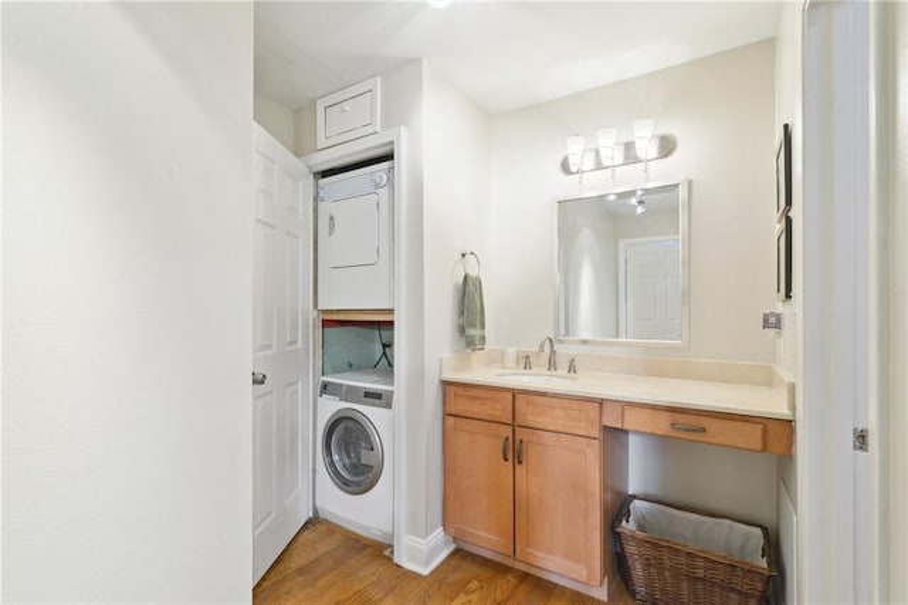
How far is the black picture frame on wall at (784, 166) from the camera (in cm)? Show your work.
Edges: (784, 123), (783, 215)
True span ≈ 32.9 cm
Span in the image = sqrt((784 - 783)^2 + (215 - 123)^2) = 92 px
Focal length ≈ 420 px
Distance = focal length * true span / span in the image = 420 * 32.9 / 92 = 150.2 cm
